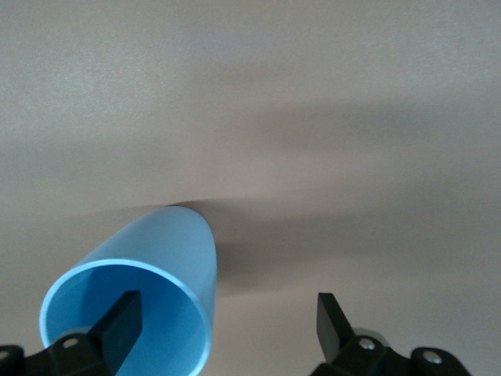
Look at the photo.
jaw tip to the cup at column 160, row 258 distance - 2.0 in
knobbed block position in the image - not in frame
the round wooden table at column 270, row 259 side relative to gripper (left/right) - round wooden table not visible
